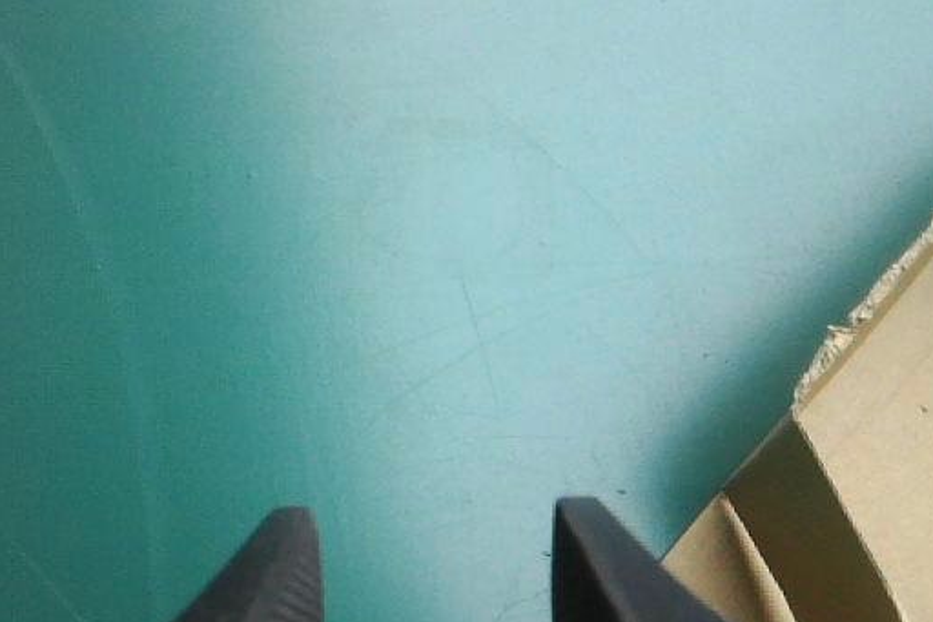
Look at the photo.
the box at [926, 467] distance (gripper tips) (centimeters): 35.0
